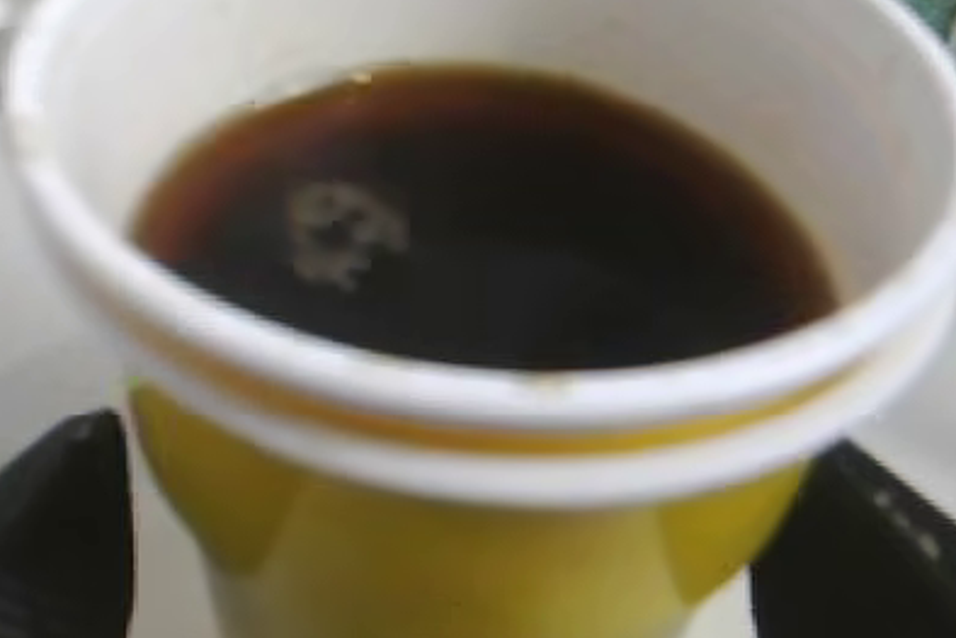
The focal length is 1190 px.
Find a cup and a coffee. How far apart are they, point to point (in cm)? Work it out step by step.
Cup: pixel (462, 561), depth ≈ 7.6 cm
Coffee: pixel (493, 219), depth ≈ 11.0 cm
Difference across the image ≈ 2.1 cm
Depth difference = 11.0 − 7.6 = 3.4 cm
Total distance = √(difference across the image² + depth difference²) = √(2.1² + 3.4²) = 4.0 cm
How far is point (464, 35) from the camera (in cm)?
11.9
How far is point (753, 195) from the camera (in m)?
0.11
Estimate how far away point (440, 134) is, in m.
0.12
